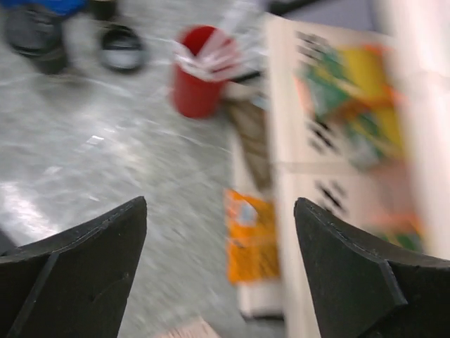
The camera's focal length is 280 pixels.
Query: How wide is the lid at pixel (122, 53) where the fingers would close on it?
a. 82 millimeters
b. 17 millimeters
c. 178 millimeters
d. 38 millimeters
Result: a
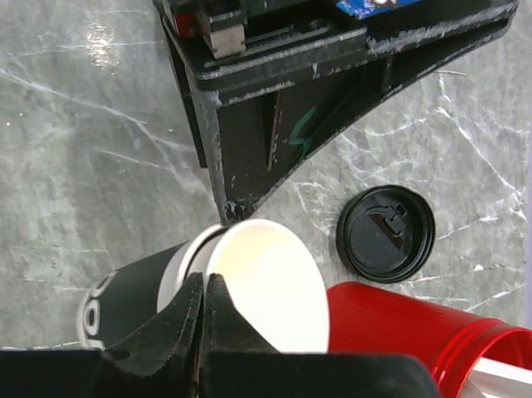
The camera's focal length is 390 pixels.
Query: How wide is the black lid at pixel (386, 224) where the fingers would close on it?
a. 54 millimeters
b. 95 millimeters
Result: b
